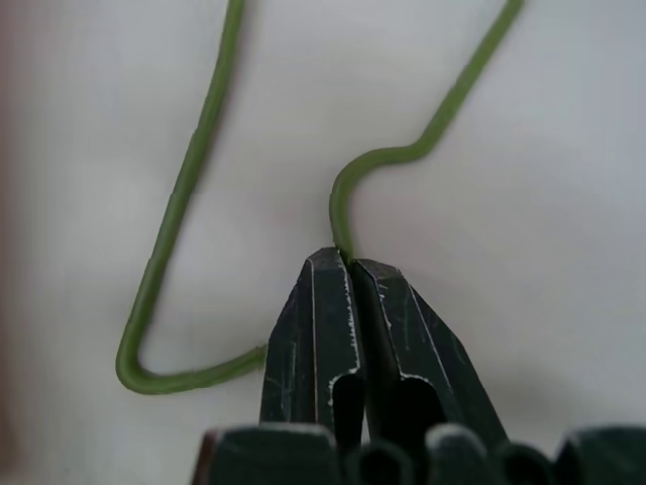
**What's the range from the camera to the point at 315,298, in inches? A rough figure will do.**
3 inches

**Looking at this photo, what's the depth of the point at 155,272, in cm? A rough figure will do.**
10 centimeters

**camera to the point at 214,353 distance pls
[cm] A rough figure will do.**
10 centimeters

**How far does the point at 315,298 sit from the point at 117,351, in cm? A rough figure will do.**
6 centimeters

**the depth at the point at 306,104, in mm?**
108 millimeters

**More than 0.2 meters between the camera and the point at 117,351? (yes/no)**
no

